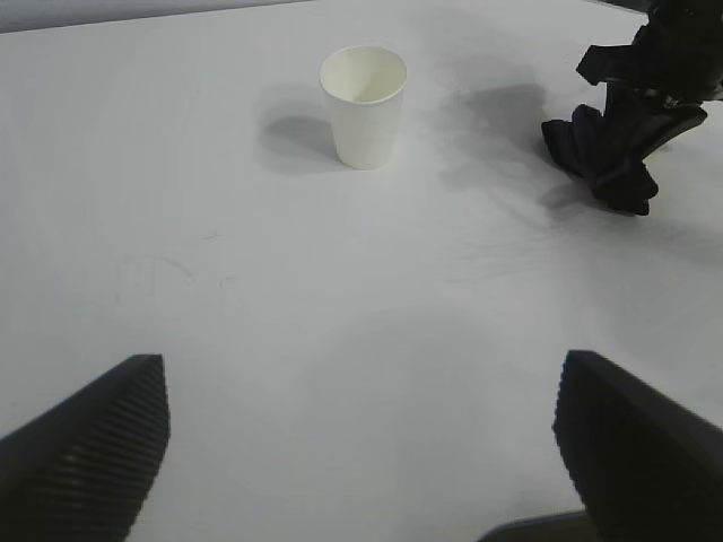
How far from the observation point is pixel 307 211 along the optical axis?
479 millimetres

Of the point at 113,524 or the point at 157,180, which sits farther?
the point at 157,180

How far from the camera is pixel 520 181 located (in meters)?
0.496

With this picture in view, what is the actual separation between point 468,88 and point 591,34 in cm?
16.7

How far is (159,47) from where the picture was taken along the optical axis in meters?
0.624

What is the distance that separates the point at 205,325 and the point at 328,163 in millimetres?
183

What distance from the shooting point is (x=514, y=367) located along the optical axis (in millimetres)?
391

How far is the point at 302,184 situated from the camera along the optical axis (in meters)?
0.499

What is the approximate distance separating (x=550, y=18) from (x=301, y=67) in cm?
28.2

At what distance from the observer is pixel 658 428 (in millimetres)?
89

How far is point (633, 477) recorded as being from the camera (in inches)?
3.76

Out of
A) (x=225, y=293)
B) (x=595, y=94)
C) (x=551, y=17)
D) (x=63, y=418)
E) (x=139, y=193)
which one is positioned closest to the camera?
(x=63, y=418)

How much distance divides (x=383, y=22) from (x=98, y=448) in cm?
62.9

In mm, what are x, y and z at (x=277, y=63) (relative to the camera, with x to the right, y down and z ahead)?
(-95, -200, 604)

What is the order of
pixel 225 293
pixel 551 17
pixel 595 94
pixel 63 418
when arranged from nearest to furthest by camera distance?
pixel 63 418, pixel 225 293, pixel 595 94, pixel 551 17

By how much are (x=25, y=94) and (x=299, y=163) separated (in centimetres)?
29.4

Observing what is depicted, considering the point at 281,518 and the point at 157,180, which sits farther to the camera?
the point at 157,180

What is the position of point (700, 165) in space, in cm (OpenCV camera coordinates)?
(28.6, -7.9, 50.5)

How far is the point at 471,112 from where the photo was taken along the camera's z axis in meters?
0.553

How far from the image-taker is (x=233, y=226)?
471 millimetres

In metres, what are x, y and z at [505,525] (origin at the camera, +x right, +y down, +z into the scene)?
(0.077, 0.153, 0.333)

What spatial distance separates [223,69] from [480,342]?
0.392 metres

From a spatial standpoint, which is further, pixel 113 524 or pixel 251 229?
pixel 251 229
